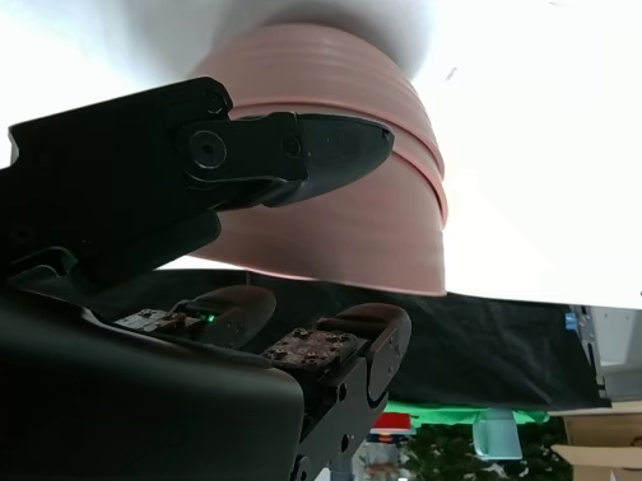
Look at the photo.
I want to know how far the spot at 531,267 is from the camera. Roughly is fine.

52 centimetres, roughly.

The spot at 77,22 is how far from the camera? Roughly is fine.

I'd estimate 21 centimetres.

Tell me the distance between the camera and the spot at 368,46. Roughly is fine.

It's about 19 centimetres away.

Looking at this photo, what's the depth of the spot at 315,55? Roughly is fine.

Roughly 18 centimetres.

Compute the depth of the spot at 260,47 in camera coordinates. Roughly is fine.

The camera is 18 centimetres from the spot at 260,47.

